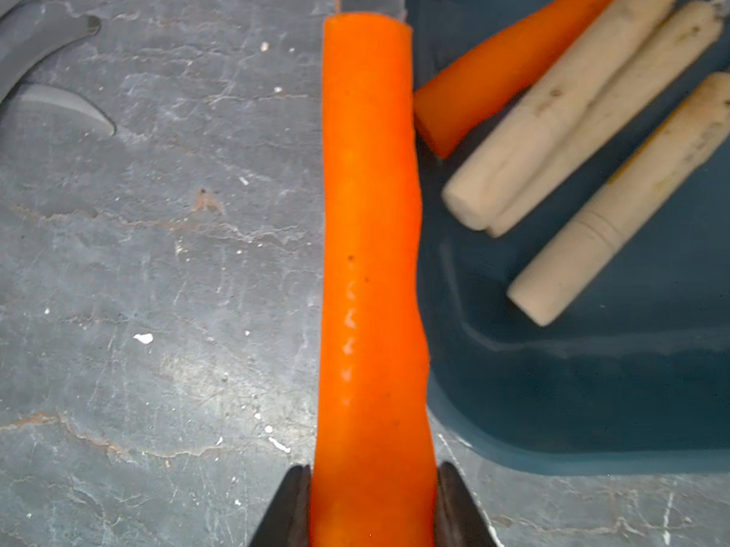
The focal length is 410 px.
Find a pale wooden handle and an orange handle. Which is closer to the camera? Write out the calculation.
Pale wooden handle: at (511, 154), depth: about 15.6 cm
Orange handle: at (503, 66), depth: about 18.6 cm
Compare the depths: 15.6 < 18.6
Closer to the camera: pale wooden handle
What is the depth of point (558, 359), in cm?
19.9
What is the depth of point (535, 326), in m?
0.201
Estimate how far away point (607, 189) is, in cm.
17.7
